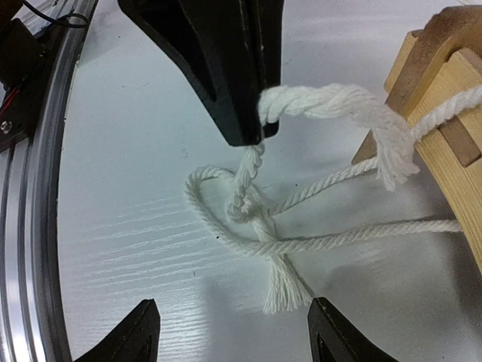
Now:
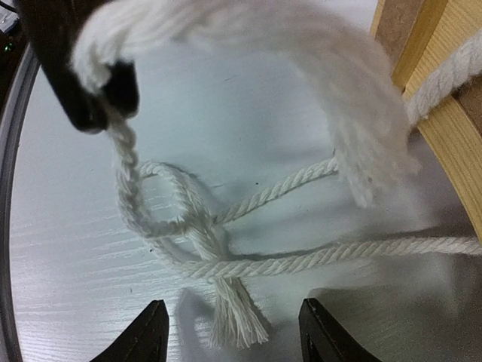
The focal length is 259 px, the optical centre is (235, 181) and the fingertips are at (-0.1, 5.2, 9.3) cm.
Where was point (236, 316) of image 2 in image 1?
[287, 284]
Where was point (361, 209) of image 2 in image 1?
[375, 202]
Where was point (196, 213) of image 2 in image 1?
[257, 206]
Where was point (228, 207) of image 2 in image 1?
[276, 203]
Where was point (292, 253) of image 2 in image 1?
[327, 235]
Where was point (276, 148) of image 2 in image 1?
[309, 158]
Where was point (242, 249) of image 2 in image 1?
[288, 233]
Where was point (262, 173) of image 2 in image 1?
[300, 177]
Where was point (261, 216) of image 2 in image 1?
[302, 209]
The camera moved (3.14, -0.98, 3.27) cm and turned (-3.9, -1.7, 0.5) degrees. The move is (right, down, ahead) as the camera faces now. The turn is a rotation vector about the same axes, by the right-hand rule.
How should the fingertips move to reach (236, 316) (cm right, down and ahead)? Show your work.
Match in image 1: (287, 284)
Lens distortion: too large to triangulate
Depth by eye: about 10.0 cm
Right of the camera: about 0.0 cm
Down from the camera: about 5.7 cm
Offset = (right, down, depth) - fingertips = (0.0, 5.7, 10.0) - (-0.1, 5.2, 9.3) = (0.1, 0.5, 0.7) cm
Would the fingertips close on that exact spot? yes
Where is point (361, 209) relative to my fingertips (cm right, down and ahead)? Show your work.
Match in image 1: (375, 202)
Lens distortion: large, but it mostly cancels out here
Corrected for the turn = (375, 202) rotated by (3.9, 1.7, -0.5) degrees = (385, 183)
Disparity in y = 183 - 209 = -26 px
Pixels from centre = 183 - 181 = 2 px
Depth = (focal length * move down - pixels from centre * move ahead) / disparity = (259 * (-0.98) - 2 * 3.27) / (-26) = (-253.82 - 6.54) / (-26) = -260.36 / (-26) = 10.0 cm
Right of the camera: about 5.3 cm
Down from the camera: about 1.2 cm
Offset = (right, down, depth) - fingertips = (5.3, 1.2, 10.0) - (-0.1, 5.2, 9.3) = (5.4, -4.0, 0.7) cm
Would the fingertips close on that exact spot? no
